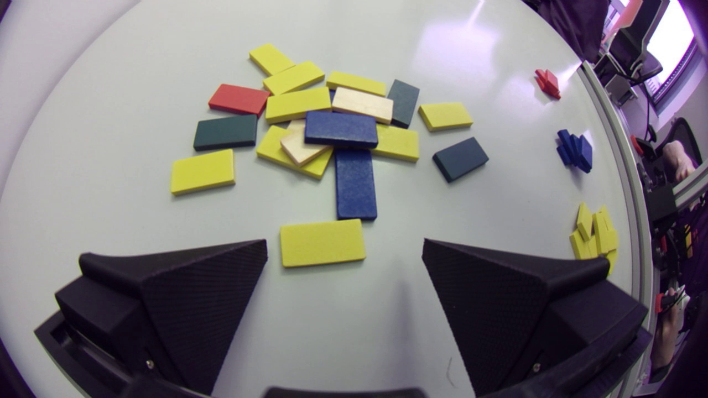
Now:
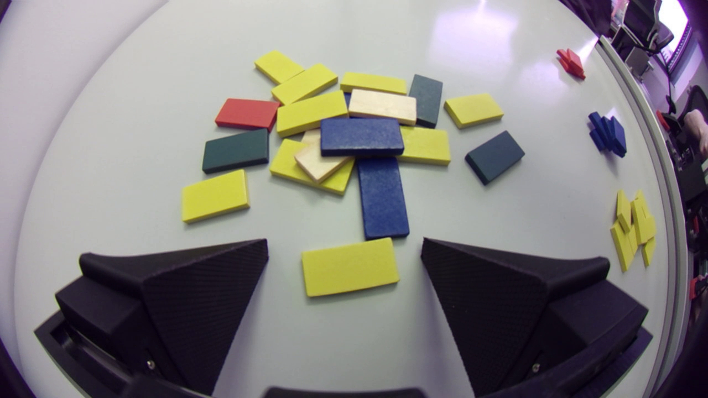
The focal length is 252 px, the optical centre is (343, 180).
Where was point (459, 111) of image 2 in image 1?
[432, 116]
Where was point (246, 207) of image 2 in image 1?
[232, 183]
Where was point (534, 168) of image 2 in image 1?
[497, 173]
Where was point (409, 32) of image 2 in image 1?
[395, 40]
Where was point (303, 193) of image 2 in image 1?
[285, 174]
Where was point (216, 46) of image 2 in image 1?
[213, 33]
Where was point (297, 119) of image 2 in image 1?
[285, 108]
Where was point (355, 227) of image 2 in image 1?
[329, 207]
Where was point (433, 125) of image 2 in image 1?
[406, 125]
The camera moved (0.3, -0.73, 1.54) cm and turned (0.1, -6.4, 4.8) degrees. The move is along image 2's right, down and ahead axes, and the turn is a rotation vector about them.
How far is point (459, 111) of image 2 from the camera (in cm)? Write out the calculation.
In image 1: (432, 116)
Lens distortion: too large to triangulate
Depth by eye ≈ 14.5 cm
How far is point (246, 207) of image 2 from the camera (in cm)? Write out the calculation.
In image 1: (232, 183)
Lens distortion: too large to triangulate
Depth by eye ≈ 12.4 cm
